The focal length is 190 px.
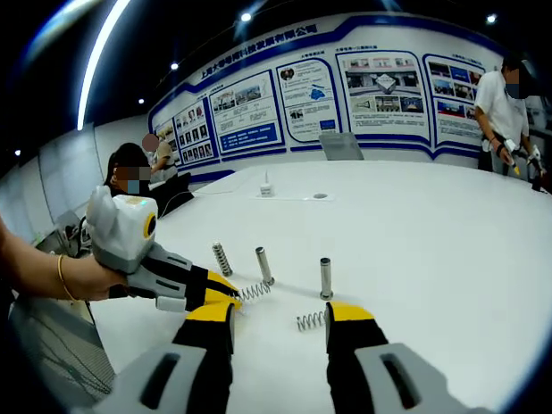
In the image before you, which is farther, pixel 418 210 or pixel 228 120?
pixel 228 120

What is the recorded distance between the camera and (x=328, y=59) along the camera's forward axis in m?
1.601

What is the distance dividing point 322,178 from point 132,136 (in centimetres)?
489.1

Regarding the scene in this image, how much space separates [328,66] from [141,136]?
174.76 inches

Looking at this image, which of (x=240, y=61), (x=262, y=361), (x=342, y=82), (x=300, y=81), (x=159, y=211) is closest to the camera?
(x=262, y=361)

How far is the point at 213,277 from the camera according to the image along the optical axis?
0.701 feet

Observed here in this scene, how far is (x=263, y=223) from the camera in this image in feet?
1.414

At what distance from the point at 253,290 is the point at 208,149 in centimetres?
323.3

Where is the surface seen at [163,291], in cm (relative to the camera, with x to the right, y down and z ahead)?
(-11.3, 8.3, 15.0)

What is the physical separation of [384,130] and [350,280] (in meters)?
2.067

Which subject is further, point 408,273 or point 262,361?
point 408,273

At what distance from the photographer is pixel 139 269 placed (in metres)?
0.149

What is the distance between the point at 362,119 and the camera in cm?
176.8

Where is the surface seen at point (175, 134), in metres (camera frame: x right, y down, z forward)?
(-2.082, -1.525, 3.291)

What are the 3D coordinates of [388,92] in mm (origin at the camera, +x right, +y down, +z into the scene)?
(1194, -1256, 1469)

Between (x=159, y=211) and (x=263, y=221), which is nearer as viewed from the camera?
(x=263, y=221)

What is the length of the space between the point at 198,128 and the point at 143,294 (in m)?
3.403

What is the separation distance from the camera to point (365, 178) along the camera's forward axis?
2.099ft

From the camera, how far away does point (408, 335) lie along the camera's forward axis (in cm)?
12.1

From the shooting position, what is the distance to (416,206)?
365mm

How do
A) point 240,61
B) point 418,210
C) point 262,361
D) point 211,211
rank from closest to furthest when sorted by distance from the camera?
1. point 262,361
2. point 418,210
3. point 211,211
4. point 240,61

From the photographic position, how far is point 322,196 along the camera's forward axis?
524mm

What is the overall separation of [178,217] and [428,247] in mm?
702
